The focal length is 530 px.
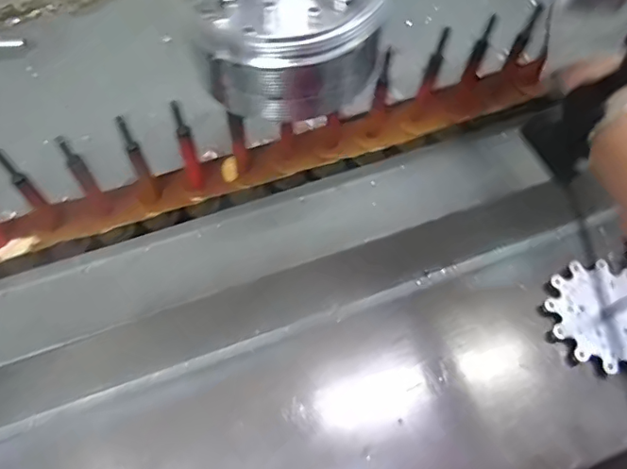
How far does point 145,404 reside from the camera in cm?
66.3

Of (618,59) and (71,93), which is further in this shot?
(71,93)

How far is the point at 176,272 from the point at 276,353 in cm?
19.5

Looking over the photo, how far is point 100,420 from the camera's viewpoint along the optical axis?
0.650 meters

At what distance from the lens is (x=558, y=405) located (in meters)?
0.691

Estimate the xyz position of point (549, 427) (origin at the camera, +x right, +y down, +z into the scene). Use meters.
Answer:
(0.296, 0.245, 0.680)

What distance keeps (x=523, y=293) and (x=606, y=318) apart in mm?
106

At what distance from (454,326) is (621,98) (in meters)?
0.380

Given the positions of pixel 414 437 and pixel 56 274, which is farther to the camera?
pixel 414 437

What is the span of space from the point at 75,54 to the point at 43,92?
64mm

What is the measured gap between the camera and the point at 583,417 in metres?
0.683

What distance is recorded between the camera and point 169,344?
69.5 centimetres

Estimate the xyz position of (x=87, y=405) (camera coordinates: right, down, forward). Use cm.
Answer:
(-28.7, 21.6, 65.6)

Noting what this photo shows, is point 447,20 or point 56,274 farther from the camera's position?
point 447,20

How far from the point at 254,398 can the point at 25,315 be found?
11.43 inches

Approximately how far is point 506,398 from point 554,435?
6.9 centimetres

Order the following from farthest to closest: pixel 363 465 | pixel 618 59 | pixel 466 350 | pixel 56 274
pixel 466 350, pixel 363 465, pixel 56 274, pixel 618 59

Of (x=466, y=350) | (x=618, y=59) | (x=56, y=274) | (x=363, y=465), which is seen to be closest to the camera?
(x=618, y=59)

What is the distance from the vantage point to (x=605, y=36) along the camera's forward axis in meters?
0.451

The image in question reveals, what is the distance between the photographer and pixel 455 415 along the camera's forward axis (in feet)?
2.218

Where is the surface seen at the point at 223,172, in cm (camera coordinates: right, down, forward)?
(-10.1, -6.9, 58.0)

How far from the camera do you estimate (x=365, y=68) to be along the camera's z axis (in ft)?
1.479

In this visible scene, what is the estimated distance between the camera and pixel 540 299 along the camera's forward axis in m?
0.738
